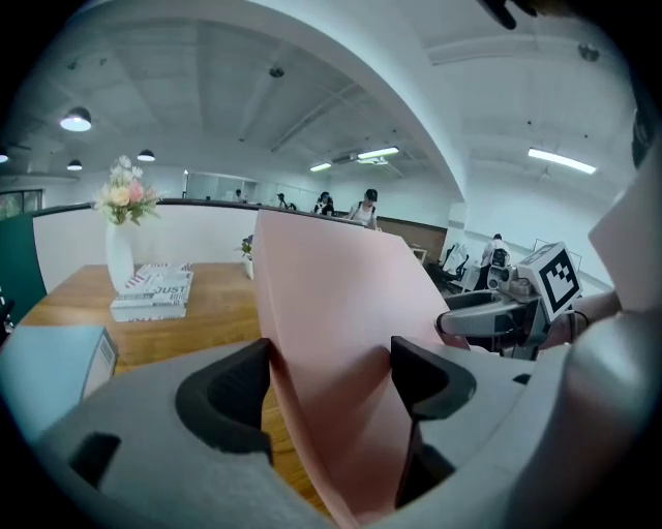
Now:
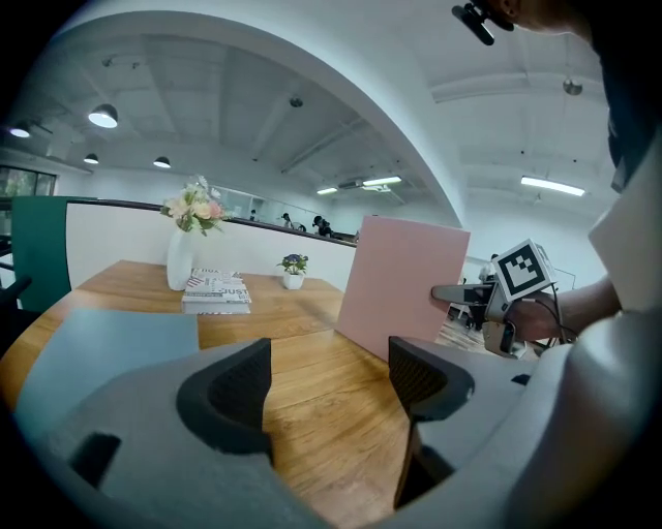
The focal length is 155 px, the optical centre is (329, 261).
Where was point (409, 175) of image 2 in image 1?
[407, 145]
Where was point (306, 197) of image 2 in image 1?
[300, 176]
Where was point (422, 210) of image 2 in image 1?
[422, 183]
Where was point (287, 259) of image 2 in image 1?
[246, 242]
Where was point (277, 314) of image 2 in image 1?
[218, 316]
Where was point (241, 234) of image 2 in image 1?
[195, 217]
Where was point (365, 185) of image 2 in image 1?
[360, 158]
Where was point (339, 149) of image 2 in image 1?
[330, 121]
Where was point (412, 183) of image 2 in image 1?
[410, 154]
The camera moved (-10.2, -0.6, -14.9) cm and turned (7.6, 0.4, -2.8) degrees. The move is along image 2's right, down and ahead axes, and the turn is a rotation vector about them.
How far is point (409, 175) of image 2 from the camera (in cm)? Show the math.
Same point in image 1: (407, 145)
Lens distortion: too large to triangulate
Depth by eye ≈ 360.5 cm
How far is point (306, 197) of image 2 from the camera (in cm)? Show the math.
Same point in image 1: (300, 176)
Lens distortion: too large to triangulate
Depth by eye ≈ 593.1 cm
